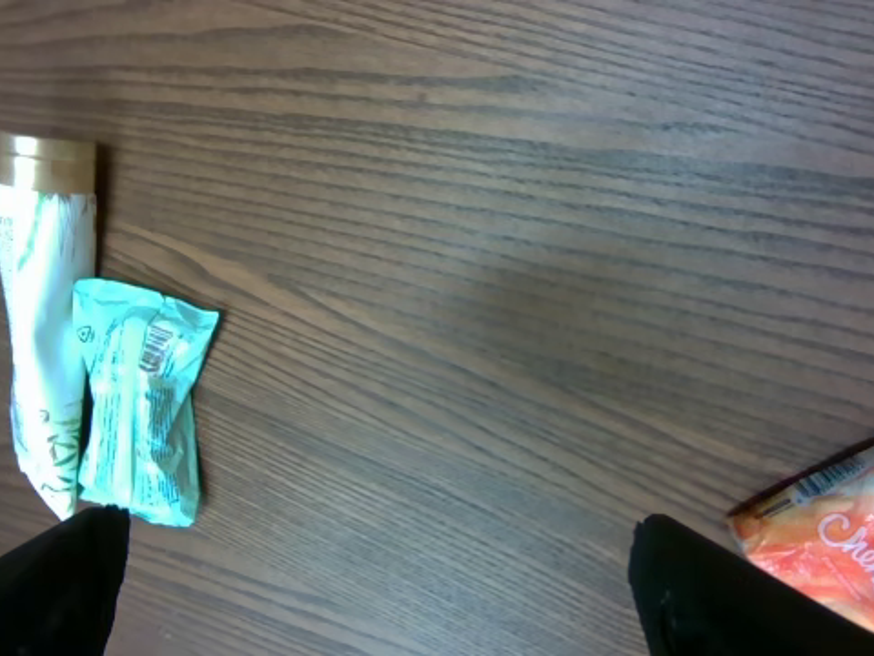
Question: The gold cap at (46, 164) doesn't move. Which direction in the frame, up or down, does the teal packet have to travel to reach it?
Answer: up

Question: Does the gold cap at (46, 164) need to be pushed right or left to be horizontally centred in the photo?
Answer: right

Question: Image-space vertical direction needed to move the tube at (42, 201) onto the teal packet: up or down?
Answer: down

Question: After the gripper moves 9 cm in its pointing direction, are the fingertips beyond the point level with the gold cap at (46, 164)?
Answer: no

